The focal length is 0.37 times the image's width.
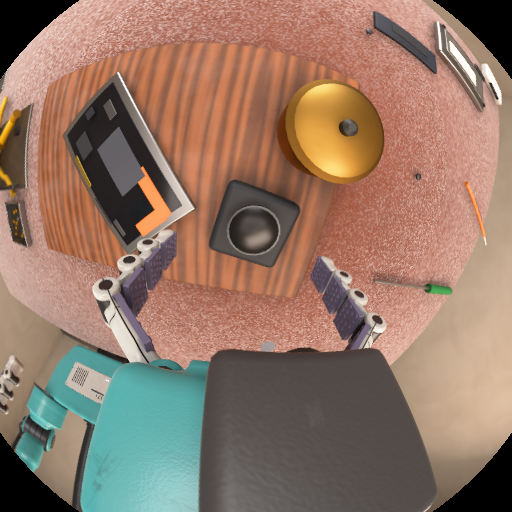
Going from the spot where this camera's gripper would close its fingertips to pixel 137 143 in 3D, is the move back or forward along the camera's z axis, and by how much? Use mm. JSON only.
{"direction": "forward", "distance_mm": 21}

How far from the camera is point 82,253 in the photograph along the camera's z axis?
0.800 feet

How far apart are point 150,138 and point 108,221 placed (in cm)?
13.7

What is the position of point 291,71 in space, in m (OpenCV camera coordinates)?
(0.043, -0.224, 0.146)

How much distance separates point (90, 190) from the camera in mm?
189

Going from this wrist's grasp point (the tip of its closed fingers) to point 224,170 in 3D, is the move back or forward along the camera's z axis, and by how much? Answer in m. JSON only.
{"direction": "forward", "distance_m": 0.058}

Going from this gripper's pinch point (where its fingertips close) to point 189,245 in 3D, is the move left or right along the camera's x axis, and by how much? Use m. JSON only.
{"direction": "left", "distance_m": 0.087}

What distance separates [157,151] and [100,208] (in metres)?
0.13

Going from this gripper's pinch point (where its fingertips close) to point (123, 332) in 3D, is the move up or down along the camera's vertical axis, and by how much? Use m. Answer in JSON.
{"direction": "down", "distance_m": 0.030}

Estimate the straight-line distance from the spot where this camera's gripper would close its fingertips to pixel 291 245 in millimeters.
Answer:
125

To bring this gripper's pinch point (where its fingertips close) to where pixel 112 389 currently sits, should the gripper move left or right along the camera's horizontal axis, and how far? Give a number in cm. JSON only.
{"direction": "left", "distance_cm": 2.5}

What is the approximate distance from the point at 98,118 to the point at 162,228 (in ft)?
0.65

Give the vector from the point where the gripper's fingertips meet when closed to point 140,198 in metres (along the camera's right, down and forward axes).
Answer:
(-0.144, -0.075, 0.055)

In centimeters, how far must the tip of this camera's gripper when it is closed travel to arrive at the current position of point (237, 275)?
13.5

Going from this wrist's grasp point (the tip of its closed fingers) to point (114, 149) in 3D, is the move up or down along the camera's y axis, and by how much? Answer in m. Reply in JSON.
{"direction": "up", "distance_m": 0.139}

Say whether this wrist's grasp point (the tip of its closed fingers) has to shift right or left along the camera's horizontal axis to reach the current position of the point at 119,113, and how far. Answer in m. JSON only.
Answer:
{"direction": "left", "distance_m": 0.169}

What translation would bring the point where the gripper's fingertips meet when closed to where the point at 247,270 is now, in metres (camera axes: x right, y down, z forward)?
(-0.006, 0.022, 0.126)

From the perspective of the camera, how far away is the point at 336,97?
0.371 ft

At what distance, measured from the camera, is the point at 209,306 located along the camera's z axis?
0.33m

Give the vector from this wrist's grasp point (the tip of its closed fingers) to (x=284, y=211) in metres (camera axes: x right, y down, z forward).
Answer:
(0.039, -0.050, 0.056)
